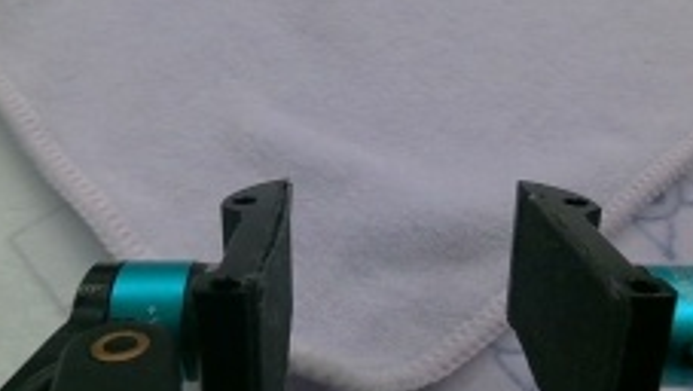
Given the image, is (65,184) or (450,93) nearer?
(65,184)

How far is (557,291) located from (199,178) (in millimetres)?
100

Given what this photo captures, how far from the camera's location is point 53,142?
16.6cm

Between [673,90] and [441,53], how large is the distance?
69 mm

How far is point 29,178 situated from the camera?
15.8cm

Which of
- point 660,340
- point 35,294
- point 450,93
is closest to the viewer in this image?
point 660,340

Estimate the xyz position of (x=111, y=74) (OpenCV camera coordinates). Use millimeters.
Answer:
(-65, -33, 182)

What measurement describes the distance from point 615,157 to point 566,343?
0.107 metres

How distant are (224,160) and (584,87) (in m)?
0.106

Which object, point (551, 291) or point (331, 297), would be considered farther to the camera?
point (331, 297)

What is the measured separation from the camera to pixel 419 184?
167 mm

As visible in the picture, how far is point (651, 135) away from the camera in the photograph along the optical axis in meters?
0.184

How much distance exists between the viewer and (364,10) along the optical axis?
20.6cm

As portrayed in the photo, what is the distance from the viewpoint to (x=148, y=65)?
18.5 cm

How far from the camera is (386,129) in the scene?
0.581 ft

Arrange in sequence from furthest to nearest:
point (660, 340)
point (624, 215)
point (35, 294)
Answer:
point (624, 215) → point (35, 294) → point (660, 340)

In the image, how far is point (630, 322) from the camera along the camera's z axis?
0.233 feet

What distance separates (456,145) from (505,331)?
0.053 meters

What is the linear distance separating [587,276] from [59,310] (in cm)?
10.8

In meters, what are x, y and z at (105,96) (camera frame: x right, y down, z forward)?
(-0.064, -0.026, 0.176)

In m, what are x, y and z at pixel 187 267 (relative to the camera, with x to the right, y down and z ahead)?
(-0.020, 0.009, 0.083)

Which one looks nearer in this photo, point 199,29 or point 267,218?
point 267,218

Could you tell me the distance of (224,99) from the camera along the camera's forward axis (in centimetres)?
17.9
